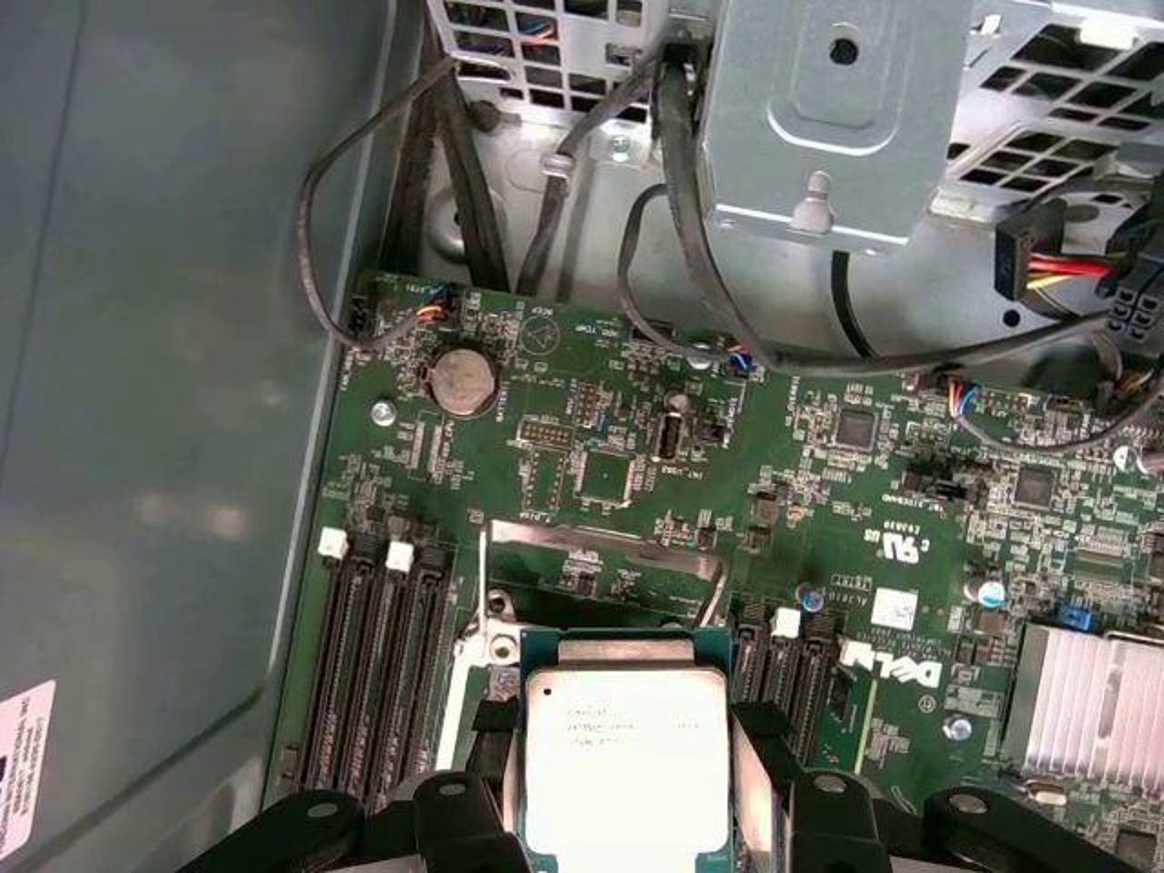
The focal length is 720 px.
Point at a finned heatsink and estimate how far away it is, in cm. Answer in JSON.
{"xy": [1088, 692], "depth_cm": 21.2}
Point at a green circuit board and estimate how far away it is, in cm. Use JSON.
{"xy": [842, 491], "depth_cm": 22.4}
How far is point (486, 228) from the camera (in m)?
0.236
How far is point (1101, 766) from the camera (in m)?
0.213
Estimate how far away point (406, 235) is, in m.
0.242
